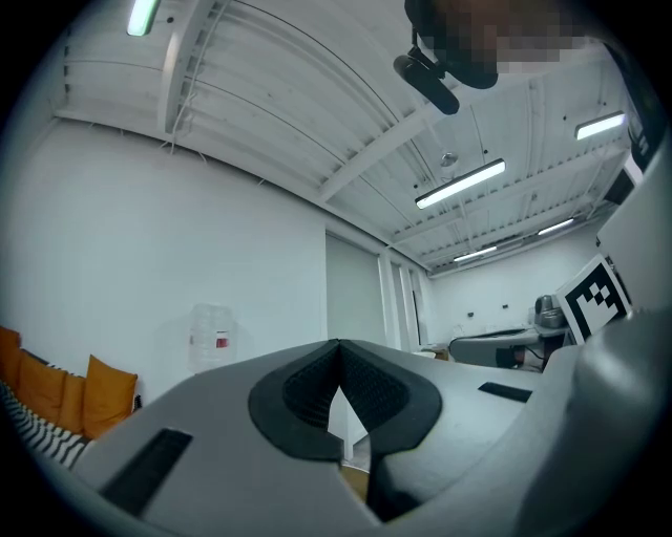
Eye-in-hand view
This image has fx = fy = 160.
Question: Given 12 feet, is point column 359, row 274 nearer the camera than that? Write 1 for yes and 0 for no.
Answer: 1

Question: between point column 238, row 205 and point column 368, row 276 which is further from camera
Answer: point column 368, row 276

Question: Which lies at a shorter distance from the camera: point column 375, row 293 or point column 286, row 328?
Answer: point column 286, row 328

